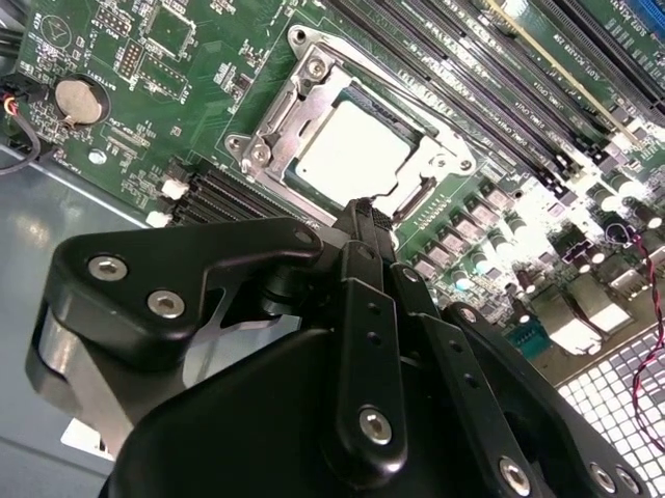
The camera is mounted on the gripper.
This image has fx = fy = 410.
quick check: the spot at (153, 326) or the spot at (548, 68) closer to cam?
=> spot at (153, 326)
how far away is the spot at (557, 173) from the camera in this shot
Use cm.
=> 18.6
Give me the range from the camera to the spot at (533, 371). Use cm.
=> 10.6
Compute the norm of the vector from the spot at (557, 173) to the spot at (533, 371). Use cm.
=> 11.4
Say the depth of the spot at (102, 71). Use cm.
=> 17.9
Has the spot at (61, 320) got more than 4.1 centimetres of space between it and the camera?
=> yep
